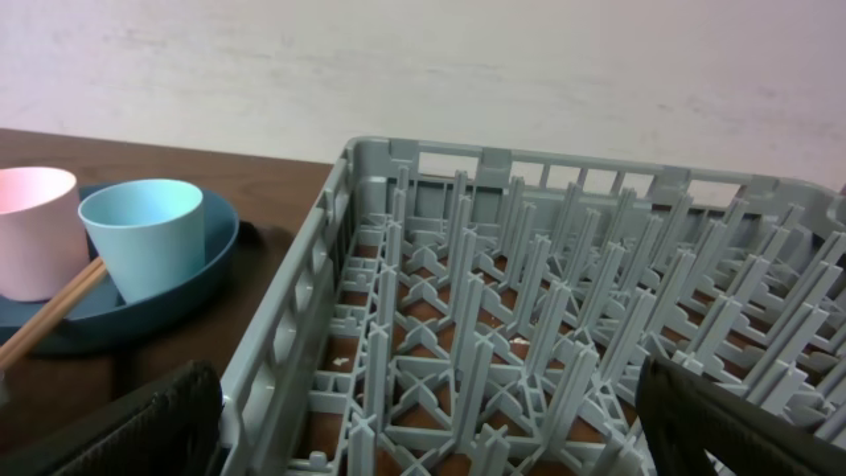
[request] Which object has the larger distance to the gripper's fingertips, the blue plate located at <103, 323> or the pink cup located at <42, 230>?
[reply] the pink cup
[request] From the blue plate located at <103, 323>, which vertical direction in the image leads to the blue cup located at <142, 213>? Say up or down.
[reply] up
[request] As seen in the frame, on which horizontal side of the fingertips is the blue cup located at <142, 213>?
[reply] left
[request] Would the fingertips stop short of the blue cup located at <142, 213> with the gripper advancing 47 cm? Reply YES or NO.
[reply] NO
